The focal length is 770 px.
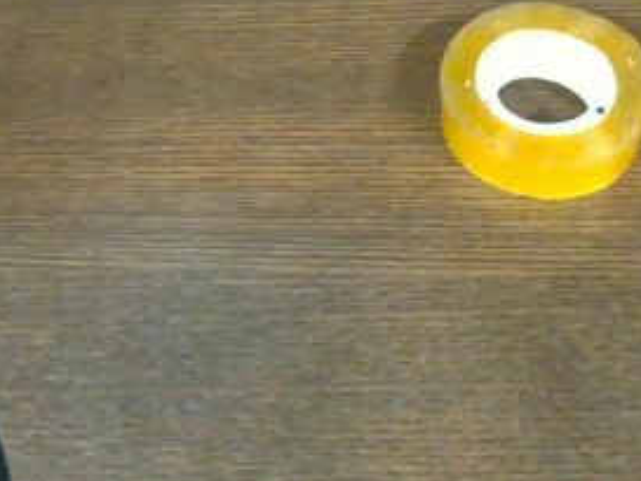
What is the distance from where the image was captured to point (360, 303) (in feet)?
0.66

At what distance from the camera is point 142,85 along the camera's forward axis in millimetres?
244

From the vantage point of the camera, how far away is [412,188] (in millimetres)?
211

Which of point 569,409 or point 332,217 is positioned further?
point 332,217

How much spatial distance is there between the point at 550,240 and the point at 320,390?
0.07 m

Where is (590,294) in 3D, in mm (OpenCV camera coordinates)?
(69, 14, 190)

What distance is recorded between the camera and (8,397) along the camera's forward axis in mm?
208

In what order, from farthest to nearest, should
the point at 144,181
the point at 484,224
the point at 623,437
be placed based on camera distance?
1. the point at 144,181
2. the point at 484,224
3. the point at 623,437

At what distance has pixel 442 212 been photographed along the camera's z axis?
0.678ft

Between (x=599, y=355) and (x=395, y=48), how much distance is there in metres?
0.11

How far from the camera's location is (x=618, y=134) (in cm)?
18.7

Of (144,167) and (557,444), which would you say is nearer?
(557,444)

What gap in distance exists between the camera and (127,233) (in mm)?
222

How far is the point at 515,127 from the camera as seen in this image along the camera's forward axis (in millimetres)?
192

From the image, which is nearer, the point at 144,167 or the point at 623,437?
the point at 623,437

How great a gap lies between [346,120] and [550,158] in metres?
0.06

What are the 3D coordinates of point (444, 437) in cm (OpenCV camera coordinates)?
(3.0, 4.7, 18.3)

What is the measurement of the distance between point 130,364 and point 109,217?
45 mm

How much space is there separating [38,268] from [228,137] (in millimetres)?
65

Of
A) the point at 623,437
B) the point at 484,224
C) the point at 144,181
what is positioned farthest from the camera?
the point at 144,181

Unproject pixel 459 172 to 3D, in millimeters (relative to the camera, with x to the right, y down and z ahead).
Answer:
(39, -19, 211)

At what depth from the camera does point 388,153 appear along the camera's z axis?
21.7 centimetres

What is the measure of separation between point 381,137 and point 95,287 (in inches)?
3.54
